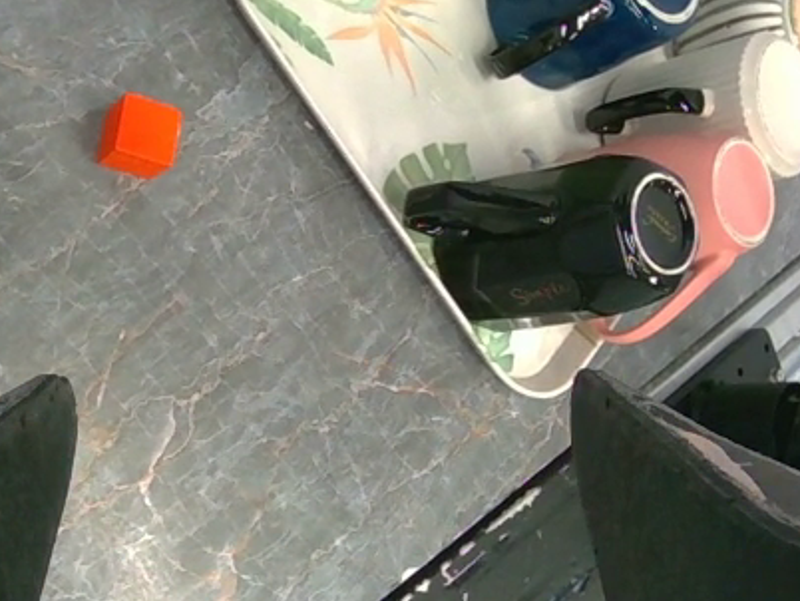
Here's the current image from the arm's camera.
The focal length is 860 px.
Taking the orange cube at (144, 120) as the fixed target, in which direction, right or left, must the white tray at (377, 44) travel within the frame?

left

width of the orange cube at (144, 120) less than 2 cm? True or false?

False.

